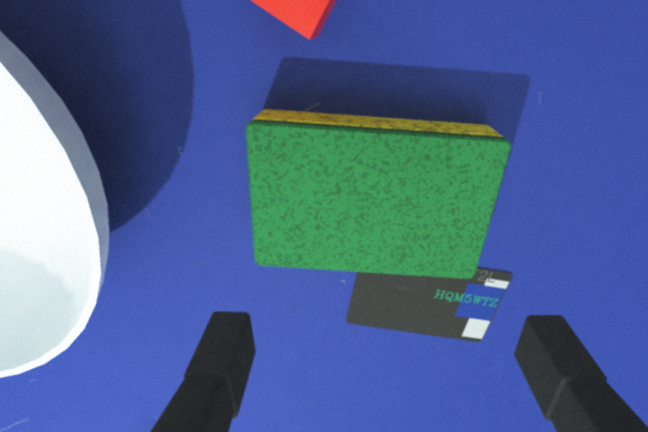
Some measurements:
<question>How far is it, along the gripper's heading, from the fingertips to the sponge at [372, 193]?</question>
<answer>0.074 m along the approach axis.</answer>
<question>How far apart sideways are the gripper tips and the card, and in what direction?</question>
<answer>Estimate: 0.037 m to the right.</answer>
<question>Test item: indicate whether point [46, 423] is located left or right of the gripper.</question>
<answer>Left!</answer>
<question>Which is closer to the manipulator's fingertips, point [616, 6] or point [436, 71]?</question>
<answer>My pick is point [436, 71].</answer>
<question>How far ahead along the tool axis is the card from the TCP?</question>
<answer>About 0.098 m along the axis.</answer>
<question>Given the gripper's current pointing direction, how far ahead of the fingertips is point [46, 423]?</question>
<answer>I'd say 0.100 m.</answer>
